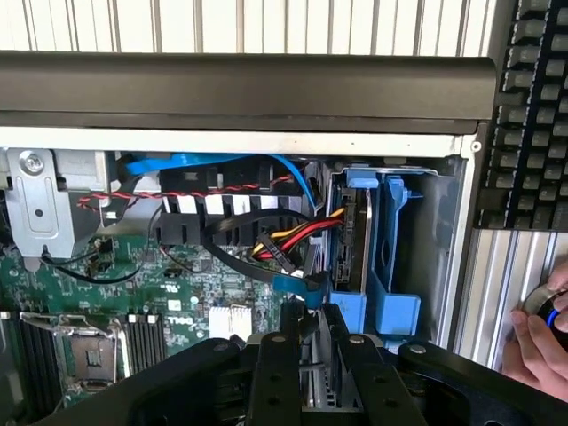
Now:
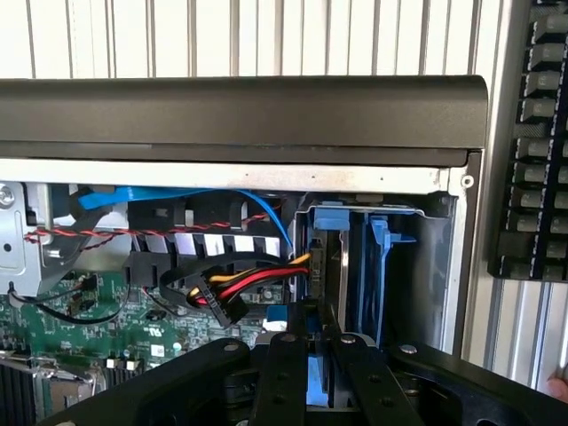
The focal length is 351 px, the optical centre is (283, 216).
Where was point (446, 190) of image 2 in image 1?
[459, 153]
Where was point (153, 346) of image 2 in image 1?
[169, 301]
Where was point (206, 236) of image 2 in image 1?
[234, 197]
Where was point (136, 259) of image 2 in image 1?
[166, 220]
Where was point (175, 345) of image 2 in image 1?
[192, 299]
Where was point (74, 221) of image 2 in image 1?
[120, 185]
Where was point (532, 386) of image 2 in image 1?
[498, 317]
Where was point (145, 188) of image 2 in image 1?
[196, 154]
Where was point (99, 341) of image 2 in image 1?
[117, 299]
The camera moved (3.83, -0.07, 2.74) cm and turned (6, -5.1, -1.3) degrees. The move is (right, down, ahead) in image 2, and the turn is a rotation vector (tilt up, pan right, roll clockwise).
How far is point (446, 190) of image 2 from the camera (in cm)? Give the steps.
In image 1: (459, 153)
Lens distortion: small
Corrected for the turn = (459, 153) rotated by (-6, 5.1, 1.3) degrees = (498, 193)
Shift in x = 498 - 446 = 52 px
Pixels from centre = 498 - 283 = 215 px
Depth = (focal length * move right - pixels from centre * move ahead) / shift = (351 * 3.83 - 215 * 2.74) / 52 = (1344.33 - 589.1) / 52 = 755.23 / 52 = 14.5 cm
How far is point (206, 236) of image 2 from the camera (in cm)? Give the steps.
In image 1: (234, 197)
Lens distortion: small
Corrected for the turn = (234, 197) rotated by (-6, 5.1, 1.3) degrees = (266, 233)
Shift in x = 266 - 206 = 60 px
Pixels from centre = 266 - 283 = -17 px
Depth = (focal length * move right - pixels from centre * move ahead) / shift = (351 * 3.83 - (-17) * 2.74) / 60 = (1344.33 - (-46.58)) / 60 = 1390.91 / 60 = 23.2 cm
